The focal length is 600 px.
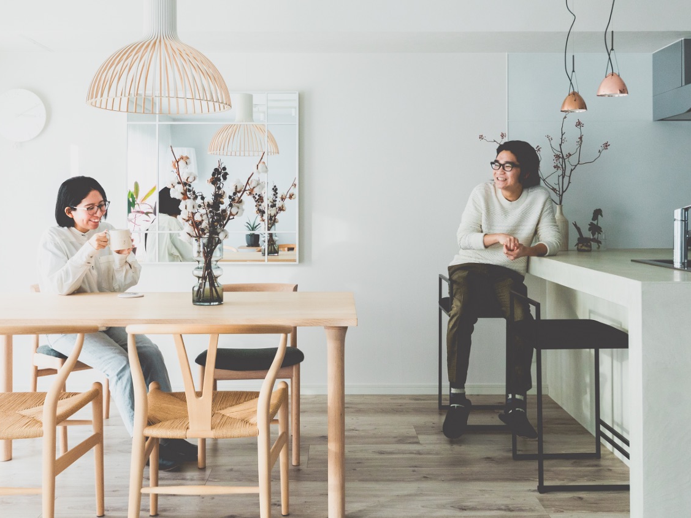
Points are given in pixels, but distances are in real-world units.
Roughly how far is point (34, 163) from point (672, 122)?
3876 mm

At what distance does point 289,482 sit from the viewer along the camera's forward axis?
2.46 meters

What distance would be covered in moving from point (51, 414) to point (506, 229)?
7.69 ft

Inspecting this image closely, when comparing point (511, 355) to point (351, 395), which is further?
point (351, 395)

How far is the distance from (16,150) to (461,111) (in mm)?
2710

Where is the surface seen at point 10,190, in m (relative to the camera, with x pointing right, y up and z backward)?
(-2.04, 0.42, -3.71)

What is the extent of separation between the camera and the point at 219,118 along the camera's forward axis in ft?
12.0

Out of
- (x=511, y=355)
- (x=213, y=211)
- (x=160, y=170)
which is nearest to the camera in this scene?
(x=213, y=211)

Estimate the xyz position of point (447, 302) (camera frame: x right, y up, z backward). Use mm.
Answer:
(562, -238, -3292)

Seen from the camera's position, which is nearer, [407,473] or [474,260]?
[407,473]

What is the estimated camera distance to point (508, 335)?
3.04 metres

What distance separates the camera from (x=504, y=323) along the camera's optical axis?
12.2ft

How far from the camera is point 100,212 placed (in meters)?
2.76

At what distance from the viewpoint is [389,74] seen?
3663 mm

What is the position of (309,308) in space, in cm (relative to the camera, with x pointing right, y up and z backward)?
(-13, -18, -225)

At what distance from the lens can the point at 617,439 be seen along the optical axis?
2685mm

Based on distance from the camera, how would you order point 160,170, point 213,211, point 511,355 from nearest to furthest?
point 213,211 < point 511,355 < point 160,170

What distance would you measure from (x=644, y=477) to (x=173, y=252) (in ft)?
9.29

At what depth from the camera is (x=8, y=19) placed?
328 cm

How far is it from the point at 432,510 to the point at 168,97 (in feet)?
5.86

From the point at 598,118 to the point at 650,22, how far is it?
605 mm

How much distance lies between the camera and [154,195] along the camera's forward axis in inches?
145

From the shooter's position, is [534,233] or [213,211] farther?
[534,233]
